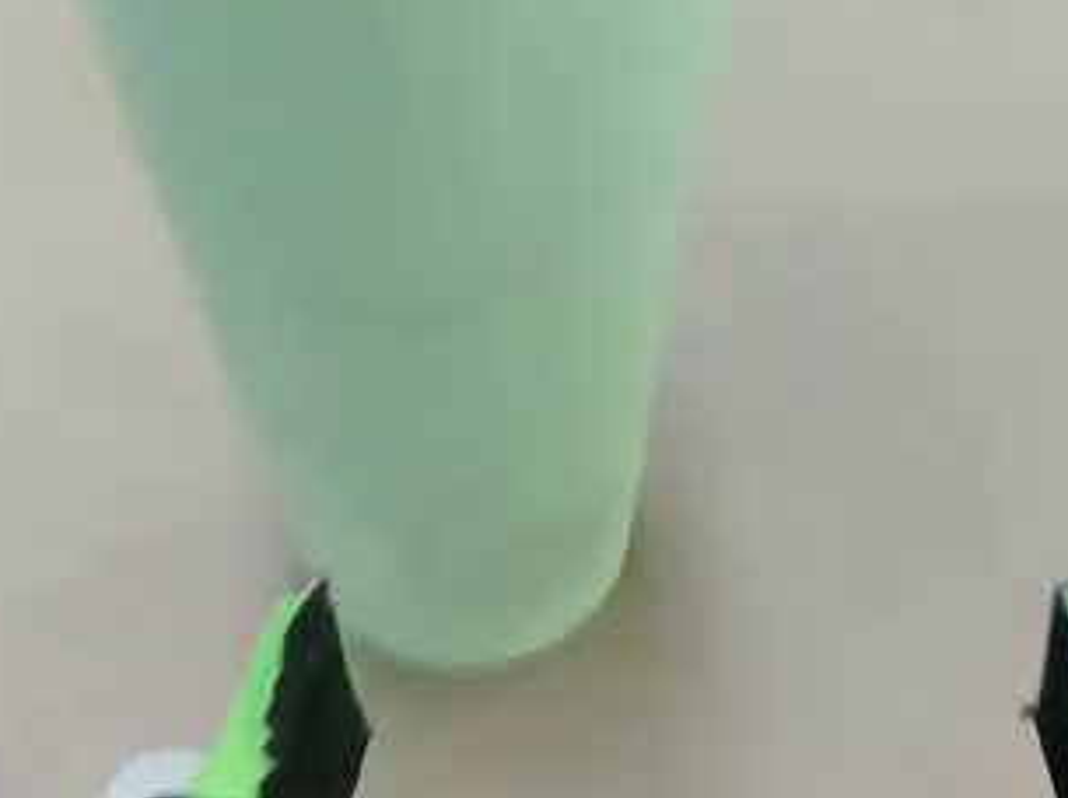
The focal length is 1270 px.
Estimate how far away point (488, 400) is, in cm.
17.3
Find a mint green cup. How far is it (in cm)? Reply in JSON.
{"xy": [407, 288], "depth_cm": 15.3}
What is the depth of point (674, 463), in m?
0.270
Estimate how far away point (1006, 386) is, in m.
0.289
